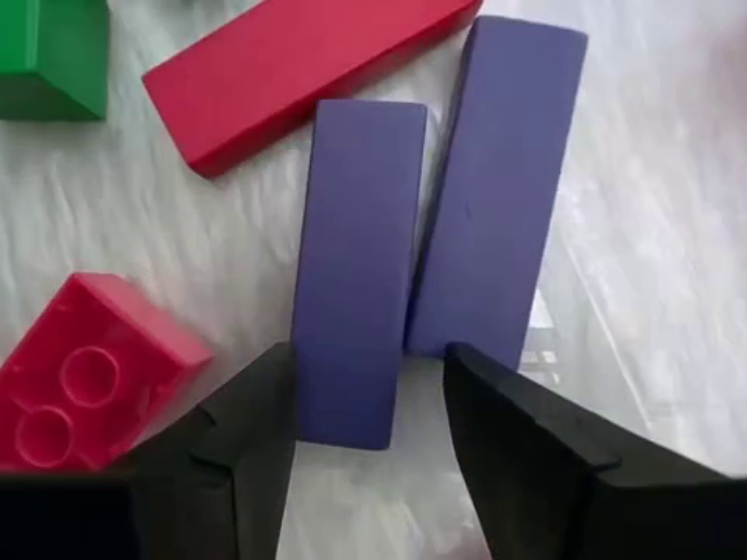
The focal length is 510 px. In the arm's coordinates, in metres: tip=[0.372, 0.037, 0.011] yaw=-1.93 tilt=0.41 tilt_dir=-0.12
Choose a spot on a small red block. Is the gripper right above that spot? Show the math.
Small red block: pixel (304, 49)
Spot straight below the gripper: (374, 365)
Offset right in the picture ≈ -0.015 m
Offset up in the picture ≈ 0.069 m
Picture right, in the arm's axes = (cos(yaw), sin(yaw)) = (cos(-1.93), sin(-1.93)) = (-0.352, -0.936)
Picture up, in the arm's axes = (-sin(yaw), cos(yaw)) = (0.936, -0.352)
Move = offset right × picture right + offset up × picture up = -0.015 × (-0.352, -0.936) + 0.069 × (0.936, -0.352) = (0.070, -0.010) m
Goal = tip + move = (0.372, 0.037) + (0.070, -0.010) = (0.442, 0.027) m
Distance to move = √(0.070² + (-0.010)²) = 0.071 m
Lined up (within 0.02 m)? 0.071 ≥ 0.02, so no
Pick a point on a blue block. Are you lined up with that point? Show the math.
Blue block: pixel (357, 249)
Spot straight below the gripper: (374, 365)
Offset right in the picture ≈ -0.004 m
Offset up in the picture ≈ 0.024 m
Picture right, in the arm's axes = (cos(yaw), sin(yaw)) = (cos(-1.93), sin(-1.93)) = (-0.352, -0.936)
Picture up, in the arm's axes = (-sin(yaw), cos(yaw)) = (0.936, -0.352)
Move = offset right × picture right + offset up × picture up = -0.004 × (-0.352, -0.936) + 0.024 × (0.936, -0.352) = (0.024, -0.005) m
Goal = tip + move = (0.372, 0.037) + (0.024, -0.005) = (0.396, 0.032) m
Distance to move = √(0.024² + (-0.005)²) = 0.025 m
Lined up (within 0.02 m)? 0.025 ≥ 0.02, so no
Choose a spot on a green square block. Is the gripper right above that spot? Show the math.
Green square block: pixel (10, 55)
Spot straight below the gripper: (374, 365)
Offset right in the picture ≈ -0.071 m
Offset up in the picture ≈ 0.062 m
Picture right, in the arm's axes = (cos(yaw), sin(yaw)) = (cos(-1.93), sin(-1.93)) = (-0.352, -0.936)
Picture up, in the arm's axes = (-sin(yaw), cos(yaw)) = (0.936, -0.352)
Move = offset right × picture right + offset up × picture up = -0.071 × (-0.352, -0.936) + 0.062 × (0.936, -0.352) = (0.083, 0.045) m
Goal = tip + move = (0.372, 0.037) + (0.083, 0.045) = (0.455, 0.082) m
Distance to move = √(0.083² + 0.045²) = 0.094 m
Lined up (within 0.02 m)? 0.094 ≥ 0.02, so no
